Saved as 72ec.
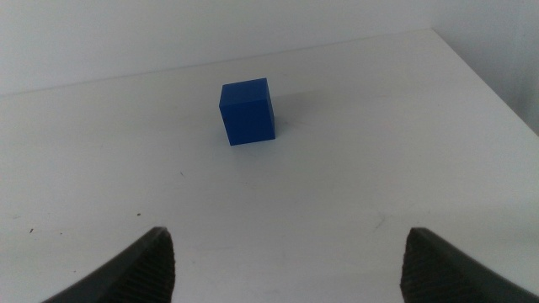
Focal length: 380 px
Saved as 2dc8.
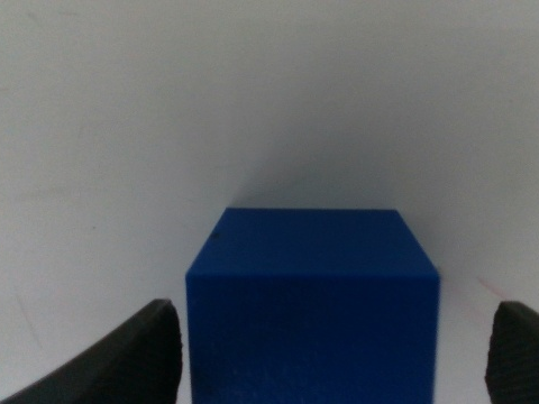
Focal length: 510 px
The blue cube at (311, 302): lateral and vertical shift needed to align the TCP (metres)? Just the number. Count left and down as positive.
(0.006, -0.013)
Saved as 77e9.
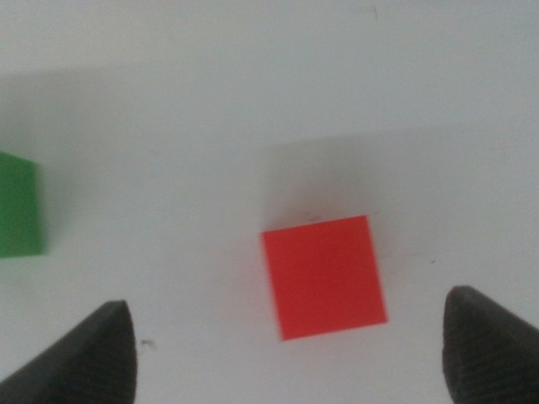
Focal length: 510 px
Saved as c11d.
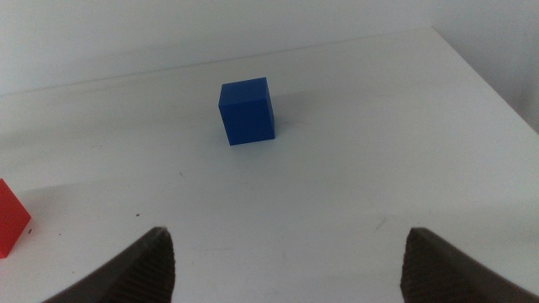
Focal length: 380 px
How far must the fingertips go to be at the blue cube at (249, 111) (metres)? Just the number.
0.291
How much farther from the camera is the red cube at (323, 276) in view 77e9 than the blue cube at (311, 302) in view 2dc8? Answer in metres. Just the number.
0.116
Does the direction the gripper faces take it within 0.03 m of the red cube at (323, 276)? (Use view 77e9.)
No.
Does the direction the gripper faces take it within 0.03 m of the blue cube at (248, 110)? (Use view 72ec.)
No.
